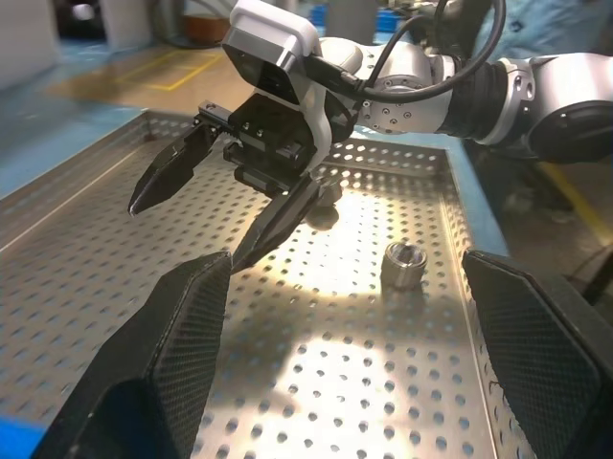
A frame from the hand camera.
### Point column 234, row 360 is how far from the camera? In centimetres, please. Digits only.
24.3

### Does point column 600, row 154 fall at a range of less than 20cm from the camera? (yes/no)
No.

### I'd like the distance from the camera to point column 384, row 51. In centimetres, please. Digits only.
25.0

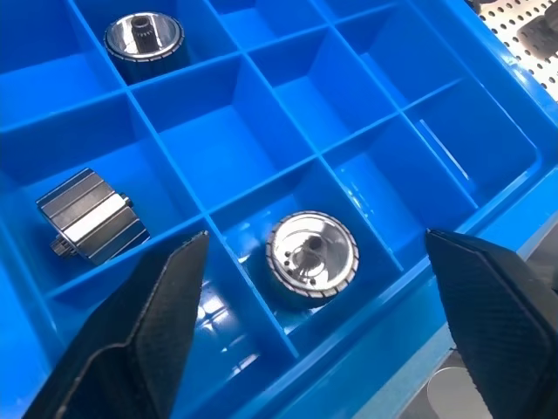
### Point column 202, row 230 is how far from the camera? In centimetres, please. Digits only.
12.3

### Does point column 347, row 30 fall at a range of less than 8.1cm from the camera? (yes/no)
No.

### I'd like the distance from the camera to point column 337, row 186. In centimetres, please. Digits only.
14.1

